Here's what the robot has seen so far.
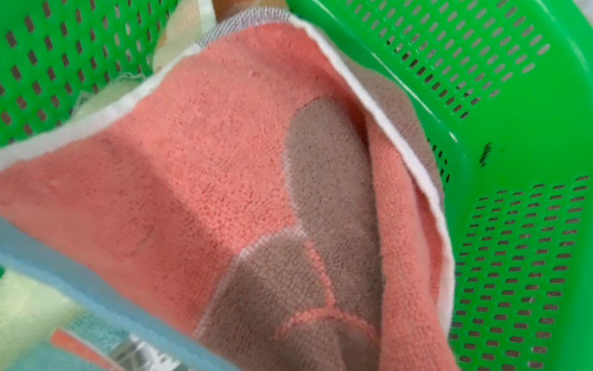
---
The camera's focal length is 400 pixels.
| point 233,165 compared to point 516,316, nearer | Point 233,165. |
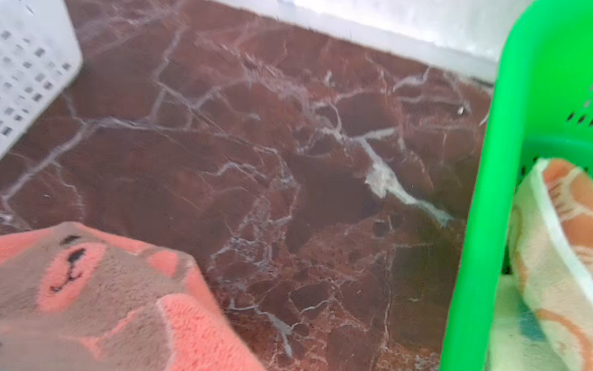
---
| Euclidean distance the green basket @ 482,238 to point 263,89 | 0.209 metres. |
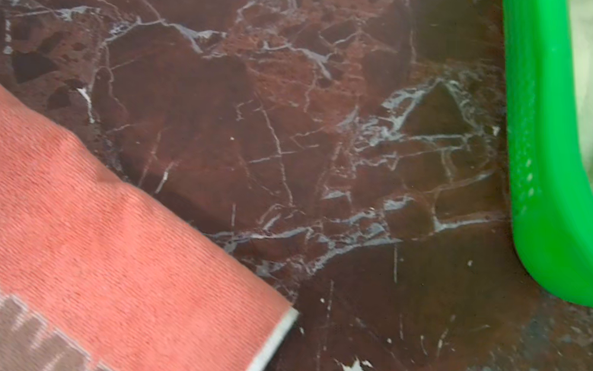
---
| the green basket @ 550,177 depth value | 0.138 metres. |
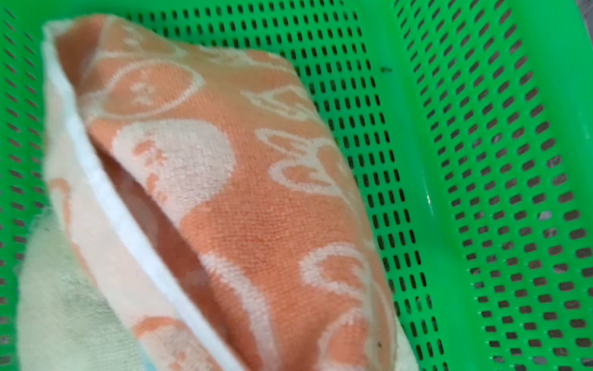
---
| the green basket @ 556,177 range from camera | 0.166 metres. |
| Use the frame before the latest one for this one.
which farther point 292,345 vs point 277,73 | Point 277,73. |
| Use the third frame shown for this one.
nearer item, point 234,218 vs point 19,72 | Point 234,218. |
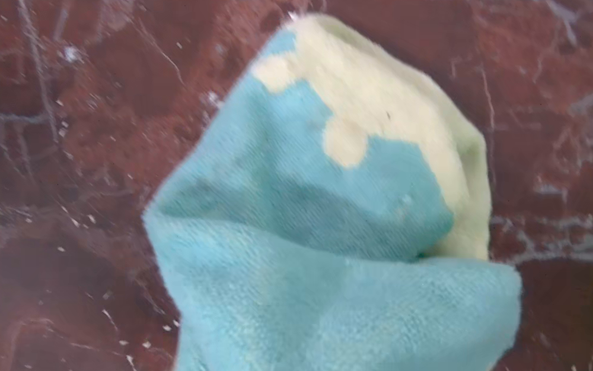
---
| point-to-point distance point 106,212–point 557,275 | 0.254 metres. |
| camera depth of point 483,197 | 0.187 metres. |
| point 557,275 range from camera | 0.193 metres. |
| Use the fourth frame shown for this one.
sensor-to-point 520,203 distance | 0.180 metres. |
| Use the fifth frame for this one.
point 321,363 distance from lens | 0.096 metres. |
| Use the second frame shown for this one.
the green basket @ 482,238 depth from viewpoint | 0.166 metres. |
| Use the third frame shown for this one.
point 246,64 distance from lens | 0.276 metres. |
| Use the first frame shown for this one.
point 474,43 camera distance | 0.259 metres. |
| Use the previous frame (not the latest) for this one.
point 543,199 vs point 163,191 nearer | Point 163,191. |
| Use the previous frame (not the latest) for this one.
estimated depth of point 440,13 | 0.221 metres. |
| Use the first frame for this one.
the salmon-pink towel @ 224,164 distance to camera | 0.135 metres. |
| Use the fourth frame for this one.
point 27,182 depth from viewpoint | 0.186 metres. |
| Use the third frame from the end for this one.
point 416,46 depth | 0.283 metres. |
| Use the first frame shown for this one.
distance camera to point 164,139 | 0.138 metres. |
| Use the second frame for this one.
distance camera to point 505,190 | 0.173 metres. |
